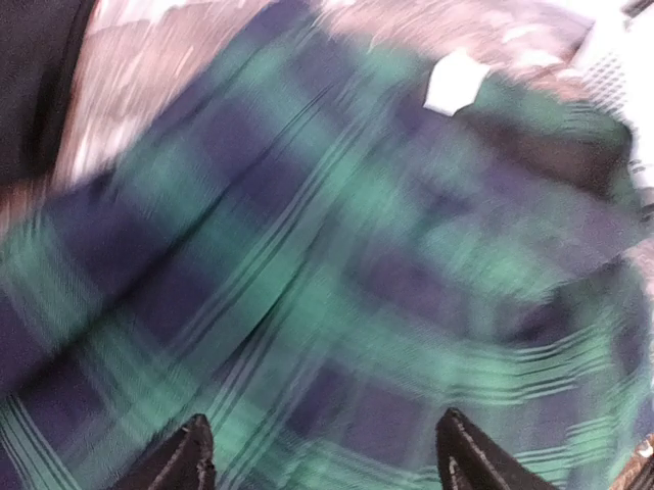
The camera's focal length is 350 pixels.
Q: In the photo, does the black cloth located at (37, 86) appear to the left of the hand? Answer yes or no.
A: Yes.
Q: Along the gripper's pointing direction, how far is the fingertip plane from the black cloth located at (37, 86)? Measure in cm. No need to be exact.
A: It's 11 centimetres.
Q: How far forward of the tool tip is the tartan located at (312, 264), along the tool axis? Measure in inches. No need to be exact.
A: 4 inches forward.
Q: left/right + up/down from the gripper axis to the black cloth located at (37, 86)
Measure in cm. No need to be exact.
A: Move the gripper 17 centimetres left and 12 centimetres up.
